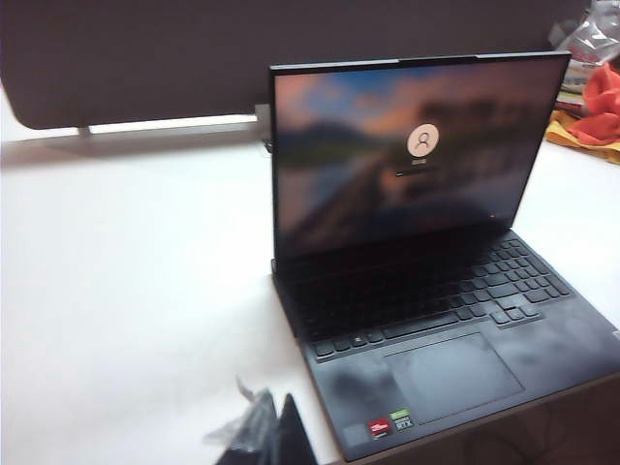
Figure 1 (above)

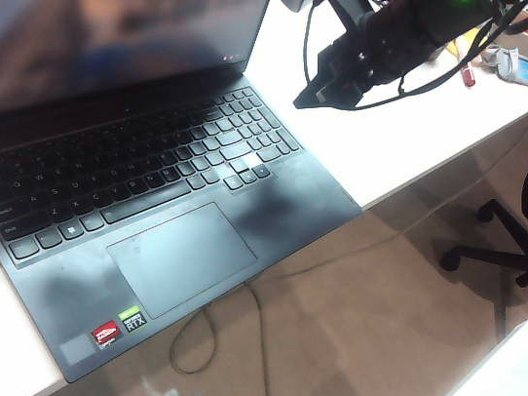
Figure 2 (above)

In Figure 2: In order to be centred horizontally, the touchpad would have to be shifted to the right.
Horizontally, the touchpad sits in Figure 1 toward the right.
